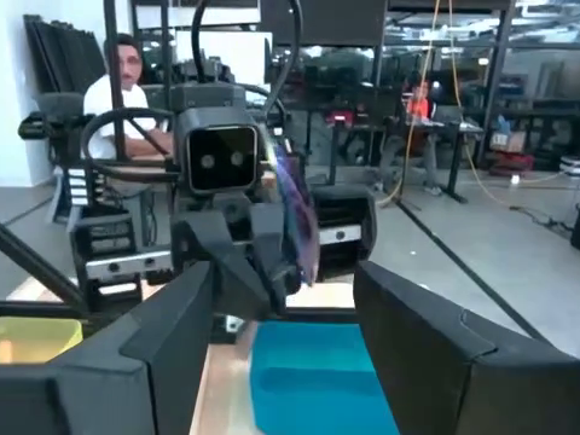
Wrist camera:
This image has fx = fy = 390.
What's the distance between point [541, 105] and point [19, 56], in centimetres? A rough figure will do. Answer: 540
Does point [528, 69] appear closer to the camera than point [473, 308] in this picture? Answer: no
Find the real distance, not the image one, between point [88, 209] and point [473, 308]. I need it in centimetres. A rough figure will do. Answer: 212
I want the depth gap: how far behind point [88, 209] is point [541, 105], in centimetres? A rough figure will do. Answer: 296
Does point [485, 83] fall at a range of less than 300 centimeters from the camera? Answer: no
